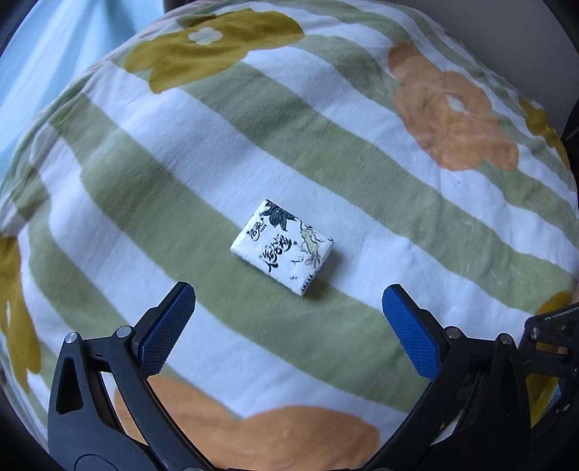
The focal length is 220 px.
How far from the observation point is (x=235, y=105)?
0.19m

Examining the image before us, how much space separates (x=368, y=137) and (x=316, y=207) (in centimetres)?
9.9

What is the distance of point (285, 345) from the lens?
15.3 centimetres

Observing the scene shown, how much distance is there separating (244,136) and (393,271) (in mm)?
178

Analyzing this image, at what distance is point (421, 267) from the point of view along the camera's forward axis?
172mm

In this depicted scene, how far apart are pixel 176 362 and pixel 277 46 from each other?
360 millimetres

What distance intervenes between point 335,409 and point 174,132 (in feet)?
0.92

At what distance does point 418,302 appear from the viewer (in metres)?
0.16

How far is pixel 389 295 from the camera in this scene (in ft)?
0.33

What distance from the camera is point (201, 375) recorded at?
140 mm

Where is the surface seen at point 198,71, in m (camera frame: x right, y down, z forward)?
(-0.106, -0.173, 0.200)

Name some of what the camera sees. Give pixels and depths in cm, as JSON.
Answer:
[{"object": "small white tissue pack", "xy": [282, 246], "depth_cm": 15.7}, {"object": "striped flowered blanket", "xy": [145, 203], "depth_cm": 16.8}]

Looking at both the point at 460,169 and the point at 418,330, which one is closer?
the point at 418,330

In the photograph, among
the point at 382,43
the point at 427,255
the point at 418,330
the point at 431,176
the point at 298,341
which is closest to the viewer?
the point at 418,330

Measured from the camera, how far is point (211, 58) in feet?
0.70

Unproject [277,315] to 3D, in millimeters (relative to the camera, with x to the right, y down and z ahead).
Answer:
(-9, 72, 161)

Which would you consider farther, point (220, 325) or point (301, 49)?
point (301, 49)

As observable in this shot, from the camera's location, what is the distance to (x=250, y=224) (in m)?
0.16
